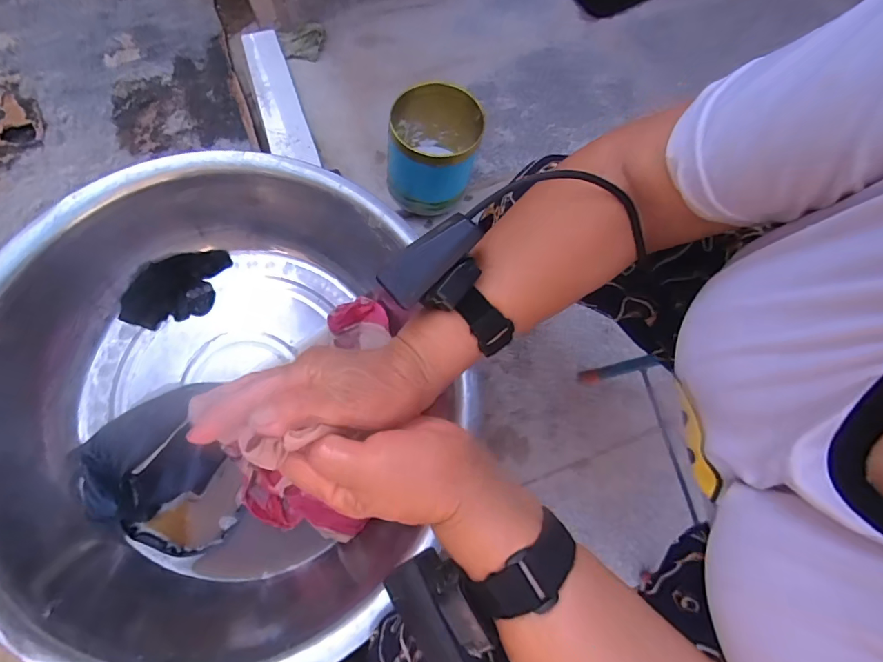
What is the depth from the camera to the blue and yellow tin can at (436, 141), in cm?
79.3
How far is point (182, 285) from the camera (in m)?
0.719
